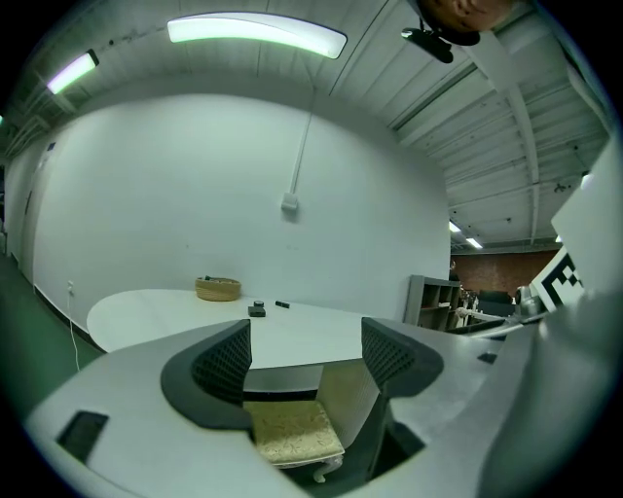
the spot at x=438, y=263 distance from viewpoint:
1350 millimetres
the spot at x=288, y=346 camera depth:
377 millimetres
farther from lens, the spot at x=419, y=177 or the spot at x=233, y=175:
the spot at x=419, y=177
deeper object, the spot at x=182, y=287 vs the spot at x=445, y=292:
the spot at x=445, y=292
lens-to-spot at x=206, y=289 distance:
569 millimetres
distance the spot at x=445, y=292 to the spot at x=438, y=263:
334 millimetres
